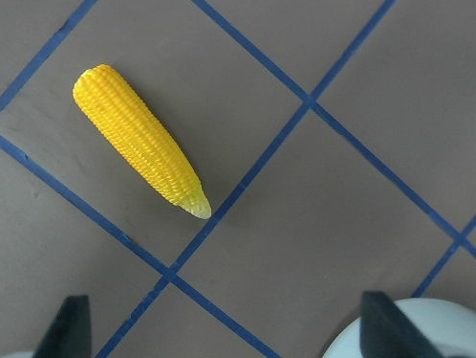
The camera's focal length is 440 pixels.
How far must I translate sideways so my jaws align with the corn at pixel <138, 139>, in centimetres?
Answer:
Left 5.8 centimetres
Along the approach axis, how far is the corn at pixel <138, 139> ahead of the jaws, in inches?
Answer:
Roughly 10.0 inches
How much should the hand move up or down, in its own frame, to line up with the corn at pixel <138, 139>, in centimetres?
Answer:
Up 3.6 centimetres
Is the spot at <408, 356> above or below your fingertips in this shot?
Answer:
Below
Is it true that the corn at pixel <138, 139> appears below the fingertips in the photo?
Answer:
No
